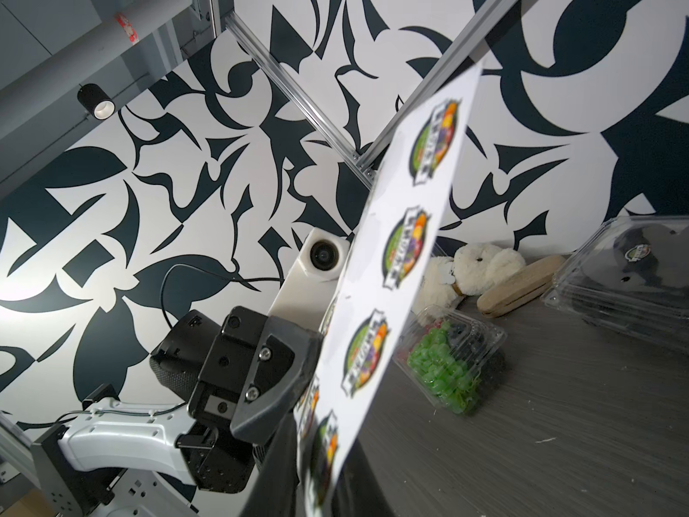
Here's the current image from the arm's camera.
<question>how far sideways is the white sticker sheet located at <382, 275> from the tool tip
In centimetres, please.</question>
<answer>right: 1.6</answer>
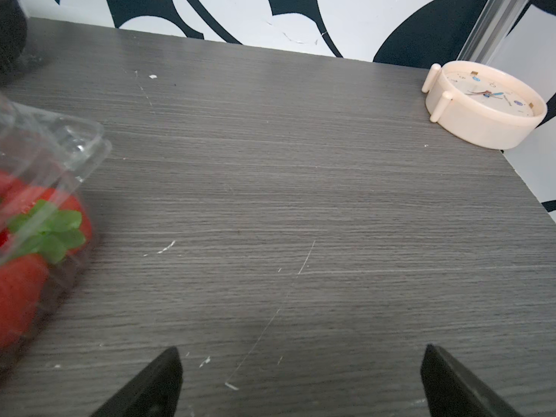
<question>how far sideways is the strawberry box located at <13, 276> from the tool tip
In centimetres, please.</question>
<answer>left: 12.5</answer>
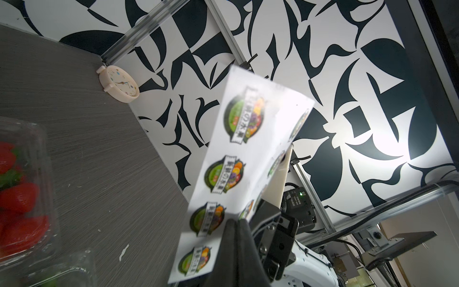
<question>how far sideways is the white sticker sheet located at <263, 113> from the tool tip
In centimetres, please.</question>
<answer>right: 1.3</answer>
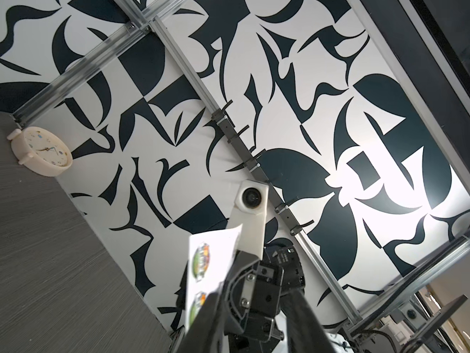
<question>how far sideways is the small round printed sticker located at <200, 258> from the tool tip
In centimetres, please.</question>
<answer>left: 3.1</answer>
